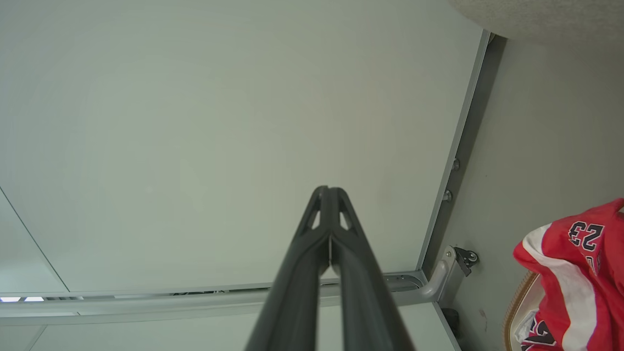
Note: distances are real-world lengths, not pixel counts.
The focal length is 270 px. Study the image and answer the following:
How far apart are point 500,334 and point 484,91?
2.014ft

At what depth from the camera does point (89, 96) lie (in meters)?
0.575

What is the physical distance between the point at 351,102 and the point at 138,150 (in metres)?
0.520

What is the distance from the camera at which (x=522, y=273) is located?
0.572 meters

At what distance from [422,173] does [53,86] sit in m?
0.896

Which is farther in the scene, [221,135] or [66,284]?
[66,284]

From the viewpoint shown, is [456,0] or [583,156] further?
[583,156]

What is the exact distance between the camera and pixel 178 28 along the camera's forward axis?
53.2cm

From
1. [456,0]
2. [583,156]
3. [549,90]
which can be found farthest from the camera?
[549,90]

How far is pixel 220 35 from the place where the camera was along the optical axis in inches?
21.43

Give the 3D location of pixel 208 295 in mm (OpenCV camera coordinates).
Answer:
(-315, 365, 826)

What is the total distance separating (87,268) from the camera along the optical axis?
0.815m

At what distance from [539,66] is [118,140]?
0.929 m

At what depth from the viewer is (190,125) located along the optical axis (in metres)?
0.629

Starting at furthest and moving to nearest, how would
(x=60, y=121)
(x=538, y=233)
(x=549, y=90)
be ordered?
(x=60, y=121) > (x=549, y=90) > (x=538, y=233)

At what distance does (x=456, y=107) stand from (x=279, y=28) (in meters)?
0.457

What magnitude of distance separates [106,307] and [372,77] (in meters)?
0.966

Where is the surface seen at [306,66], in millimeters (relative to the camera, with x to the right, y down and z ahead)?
(-12, -239, 584)

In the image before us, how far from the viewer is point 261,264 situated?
0.869 meters

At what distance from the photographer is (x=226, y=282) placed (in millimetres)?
899

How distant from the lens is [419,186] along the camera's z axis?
2.495 ft

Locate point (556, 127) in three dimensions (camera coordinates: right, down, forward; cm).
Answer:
(46.4, -9.1, 48.1)

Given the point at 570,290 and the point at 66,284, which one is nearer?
the point at 570,290
